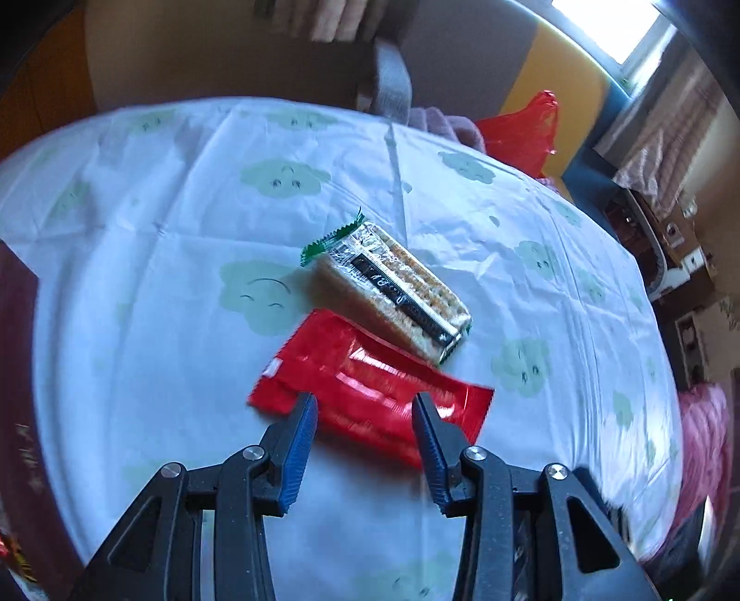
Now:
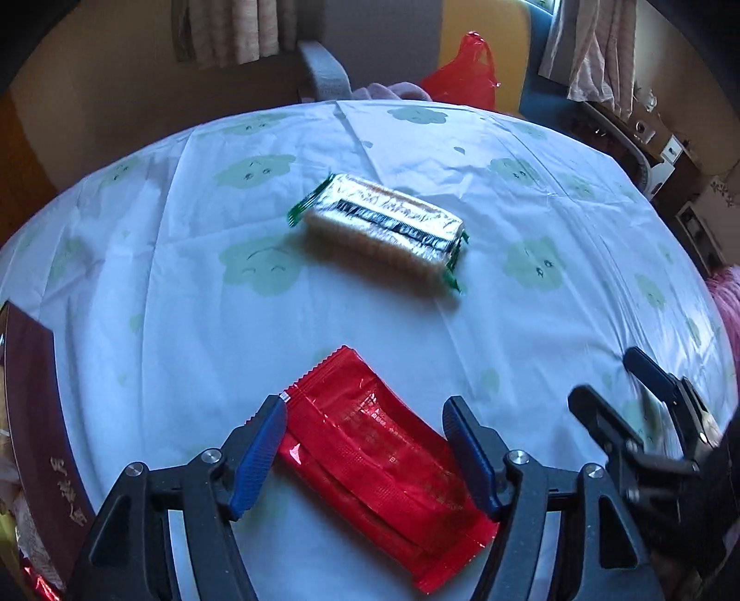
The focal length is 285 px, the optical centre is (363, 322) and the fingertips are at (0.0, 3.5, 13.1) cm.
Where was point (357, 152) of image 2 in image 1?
[393, 193]
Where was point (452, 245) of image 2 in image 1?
[451, 340]
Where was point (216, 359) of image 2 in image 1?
[194, 384]
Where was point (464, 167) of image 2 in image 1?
[492, 243]
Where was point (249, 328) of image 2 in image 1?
[233, 363]
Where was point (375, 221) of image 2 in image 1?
[387, 292]
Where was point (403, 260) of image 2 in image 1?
[401, 343]
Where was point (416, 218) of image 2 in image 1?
[426, 300]
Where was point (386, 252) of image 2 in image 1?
[387, 328]
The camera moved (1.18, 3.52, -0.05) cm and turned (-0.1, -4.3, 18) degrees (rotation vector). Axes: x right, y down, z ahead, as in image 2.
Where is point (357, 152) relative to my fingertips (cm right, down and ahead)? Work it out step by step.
Same point in image 1: (393, 193)
Lens distortion: too large to triangulate
Depth by eye ≈ 20.8 cm
Right of the camera ≈ -0.5 cm
Down from the camera ≈ -14.3 cm
From the fingertips = (right, down, depth) − fingertips = (-0.5, -14.3, 20.8) − (0.0, 3.5, 13.1) = (-0.5, -17.8, 7.7) cm
Between the fingers? no
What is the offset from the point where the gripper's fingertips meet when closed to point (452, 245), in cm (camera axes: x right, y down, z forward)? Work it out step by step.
Same point in image 1: (451, 340)
Lens distortion: too large to triangulate
Depth by eye ≈ 15.1 cm
Right of the camera ≈ 5.0 cm
Down from the camera ≈ -4.4 cm
From the fingertips = (right, down, depth) − fingertips = (5.0, -4.4, 15.1) − (0.0, 3.5, 13.1) = (5.0, -7.9, 2.0) cm
Between the fingers? no
